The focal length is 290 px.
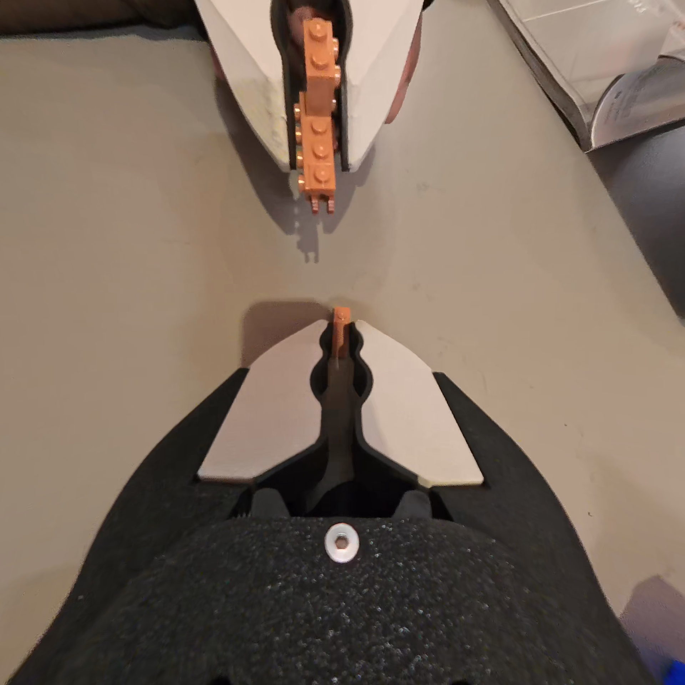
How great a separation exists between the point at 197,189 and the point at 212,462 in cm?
15.8

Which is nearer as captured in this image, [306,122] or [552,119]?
[306,122]

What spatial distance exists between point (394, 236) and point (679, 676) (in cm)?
23.2

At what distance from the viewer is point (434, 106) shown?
183mm

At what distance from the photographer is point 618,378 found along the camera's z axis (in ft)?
0.51

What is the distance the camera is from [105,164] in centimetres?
16.2

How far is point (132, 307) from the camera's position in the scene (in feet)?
0.48

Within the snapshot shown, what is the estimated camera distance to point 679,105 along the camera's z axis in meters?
0.18

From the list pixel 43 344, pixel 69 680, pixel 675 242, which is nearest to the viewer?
pixel 69 680

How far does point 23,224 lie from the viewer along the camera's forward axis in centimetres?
15.2

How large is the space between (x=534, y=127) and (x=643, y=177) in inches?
2.94

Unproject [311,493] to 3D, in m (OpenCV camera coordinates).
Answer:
(-0.015, 0.071, 0.134)

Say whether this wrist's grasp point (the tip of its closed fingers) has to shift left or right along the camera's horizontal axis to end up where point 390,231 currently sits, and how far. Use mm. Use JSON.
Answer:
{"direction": "right", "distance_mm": 28}

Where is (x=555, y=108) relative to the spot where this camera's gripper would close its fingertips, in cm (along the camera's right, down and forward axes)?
(14.0, -14.5, 4.4)

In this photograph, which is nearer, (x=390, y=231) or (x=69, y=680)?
(x=69, y=680)

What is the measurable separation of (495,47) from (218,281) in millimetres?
243

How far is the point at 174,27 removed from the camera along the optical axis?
18.2 centimetres

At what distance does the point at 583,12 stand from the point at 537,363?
0.829ft

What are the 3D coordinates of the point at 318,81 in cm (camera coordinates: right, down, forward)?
(-0.7, -7.2, 8.0)

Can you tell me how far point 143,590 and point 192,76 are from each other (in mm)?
249

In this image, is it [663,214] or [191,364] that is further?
[663,214]

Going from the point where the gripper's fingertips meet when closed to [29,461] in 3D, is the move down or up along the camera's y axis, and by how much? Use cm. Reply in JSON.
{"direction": "down", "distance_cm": 6.2}

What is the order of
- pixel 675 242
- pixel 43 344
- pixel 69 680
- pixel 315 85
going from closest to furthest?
1. pixel 69 680
2. pixel 315 85
3. pixel 43 344
4. pixel 675 242

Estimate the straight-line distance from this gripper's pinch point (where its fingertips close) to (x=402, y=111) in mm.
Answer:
147

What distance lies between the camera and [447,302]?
158 millimetres

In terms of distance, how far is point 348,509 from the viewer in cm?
13.4

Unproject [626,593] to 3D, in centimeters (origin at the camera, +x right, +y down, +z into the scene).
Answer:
(13.2, 11.7, 13.3)
